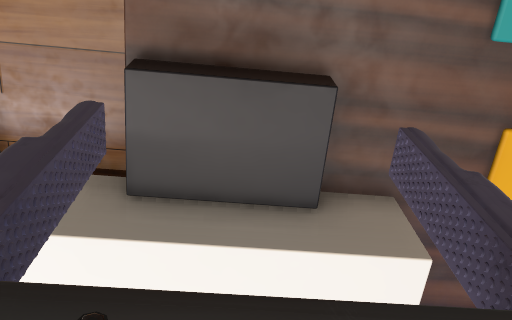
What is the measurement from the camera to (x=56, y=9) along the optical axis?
3.608ft

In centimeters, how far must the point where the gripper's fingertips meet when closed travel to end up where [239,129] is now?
19.9

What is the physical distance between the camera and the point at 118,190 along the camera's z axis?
1.440 feet

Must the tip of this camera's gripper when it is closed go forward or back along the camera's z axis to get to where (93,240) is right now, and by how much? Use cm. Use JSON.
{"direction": "forward", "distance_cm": 15.8}

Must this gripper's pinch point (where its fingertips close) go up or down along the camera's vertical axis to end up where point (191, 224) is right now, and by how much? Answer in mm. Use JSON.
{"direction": "down", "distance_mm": 64}

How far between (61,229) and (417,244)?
29.8cm

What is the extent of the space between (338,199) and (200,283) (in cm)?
16.4

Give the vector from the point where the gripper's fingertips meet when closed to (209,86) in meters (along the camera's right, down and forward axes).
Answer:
(-0.037, -0.053, 0.182)

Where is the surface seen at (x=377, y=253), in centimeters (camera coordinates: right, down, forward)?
(10.1, 7.7, 38.5)

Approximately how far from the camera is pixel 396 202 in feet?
1.547

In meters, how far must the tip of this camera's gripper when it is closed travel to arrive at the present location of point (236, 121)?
0.197

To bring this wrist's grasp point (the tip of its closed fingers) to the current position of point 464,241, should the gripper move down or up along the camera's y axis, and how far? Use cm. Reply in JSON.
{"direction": "down", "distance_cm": 3.4}

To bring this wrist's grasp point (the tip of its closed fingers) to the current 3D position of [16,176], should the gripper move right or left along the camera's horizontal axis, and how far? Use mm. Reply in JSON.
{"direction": "left", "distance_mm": 65}

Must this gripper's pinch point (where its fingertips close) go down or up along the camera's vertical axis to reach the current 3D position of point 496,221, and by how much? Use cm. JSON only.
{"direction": "down", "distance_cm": 2.7}

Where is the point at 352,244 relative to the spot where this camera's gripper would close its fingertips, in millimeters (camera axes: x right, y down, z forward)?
(83, 81, 185)

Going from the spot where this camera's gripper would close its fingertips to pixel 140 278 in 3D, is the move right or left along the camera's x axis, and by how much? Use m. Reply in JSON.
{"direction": "left", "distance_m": 0.094}

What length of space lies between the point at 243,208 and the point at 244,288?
7.5 cm

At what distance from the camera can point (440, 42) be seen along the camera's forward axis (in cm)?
42.0

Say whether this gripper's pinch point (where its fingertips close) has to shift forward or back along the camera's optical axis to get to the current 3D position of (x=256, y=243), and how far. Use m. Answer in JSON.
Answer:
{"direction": "forward", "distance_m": 0.173}

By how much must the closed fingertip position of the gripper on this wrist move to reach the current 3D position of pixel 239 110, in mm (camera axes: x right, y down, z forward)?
(-13, -33, 191)
